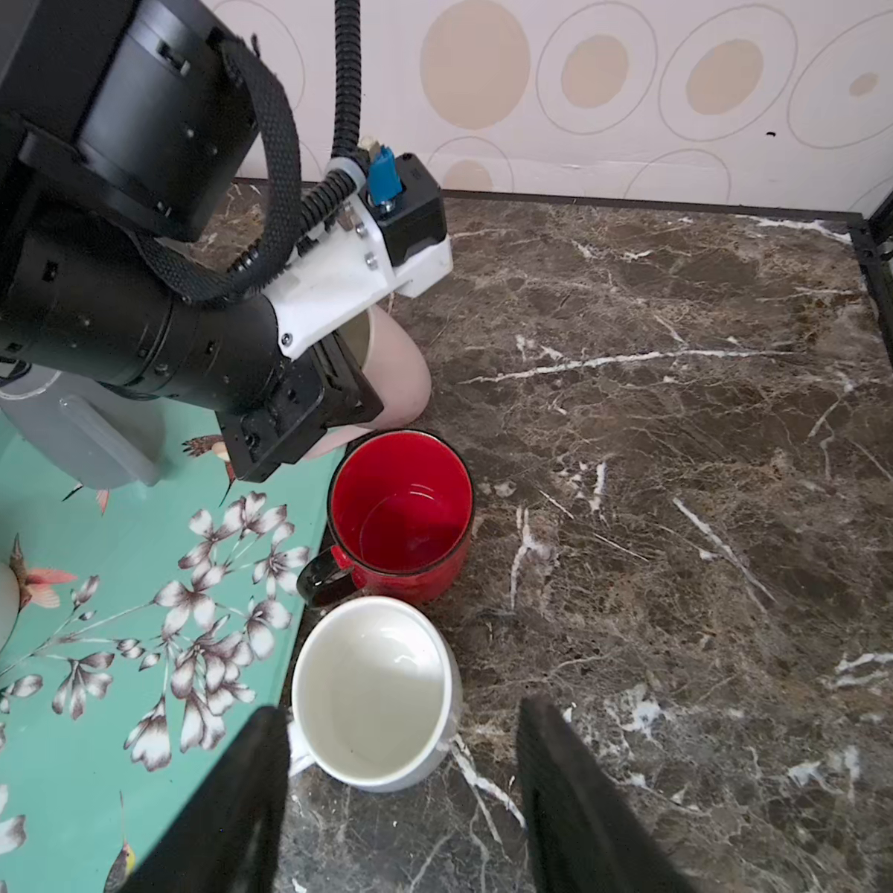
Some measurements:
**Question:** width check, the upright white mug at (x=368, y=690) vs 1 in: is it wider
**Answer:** yes

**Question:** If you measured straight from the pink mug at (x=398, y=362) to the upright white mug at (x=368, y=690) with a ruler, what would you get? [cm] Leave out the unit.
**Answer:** 19.5

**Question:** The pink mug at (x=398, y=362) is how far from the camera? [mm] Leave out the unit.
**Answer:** 350

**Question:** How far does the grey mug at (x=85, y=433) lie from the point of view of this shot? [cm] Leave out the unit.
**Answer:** 34.4

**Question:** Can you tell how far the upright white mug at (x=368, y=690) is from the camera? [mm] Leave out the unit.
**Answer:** 258

